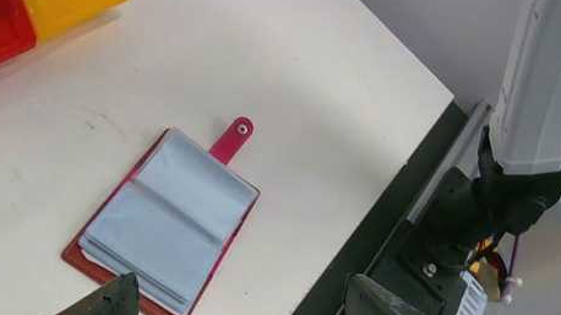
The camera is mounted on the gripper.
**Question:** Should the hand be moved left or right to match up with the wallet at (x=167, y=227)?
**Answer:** left

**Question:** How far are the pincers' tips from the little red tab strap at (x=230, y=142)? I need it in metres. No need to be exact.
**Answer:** Distance is 0.32 metres.

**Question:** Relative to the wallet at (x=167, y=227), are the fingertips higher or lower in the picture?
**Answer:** The fingertips are lower in the picture.

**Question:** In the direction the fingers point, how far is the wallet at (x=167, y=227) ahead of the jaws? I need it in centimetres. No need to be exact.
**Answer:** The wallet at (x=167, y=227) is 16 centimetres ahead.

